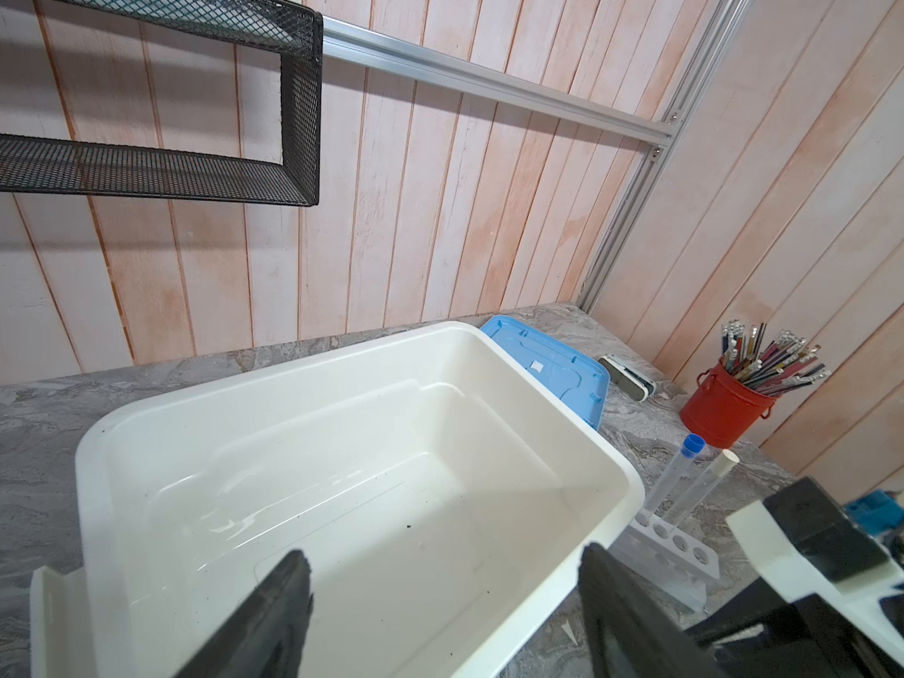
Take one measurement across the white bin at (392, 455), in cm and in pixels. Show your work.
Physical size ≈ 35.3 cm
Opposite edges: (78, 503), (643, 497)
Size in the image = √((643 − 78)² + (503 − 497)²) = 565 px
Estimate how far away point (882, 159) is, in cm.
56.2
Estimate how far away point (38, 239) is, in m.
0.375
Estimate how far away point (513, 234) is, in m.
0.734
